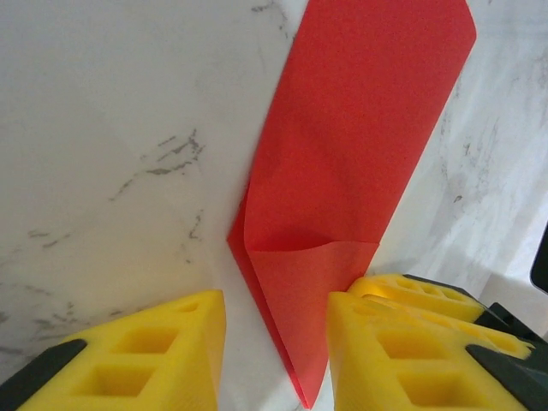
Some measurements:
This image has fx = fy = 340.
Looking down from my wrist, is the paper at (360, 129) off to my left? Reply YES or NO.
NO
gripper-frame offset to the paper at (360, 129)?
right by 2.8 cm; up by 3.8 cm; forward by 4.5 cm
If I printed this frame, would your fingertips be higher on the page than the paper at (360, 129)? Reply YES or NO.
NO
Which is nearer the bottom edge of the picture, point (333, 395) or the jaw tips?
point (333, 395)
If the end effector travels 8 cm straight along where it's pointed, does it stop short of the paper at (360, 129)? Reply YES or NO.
NO
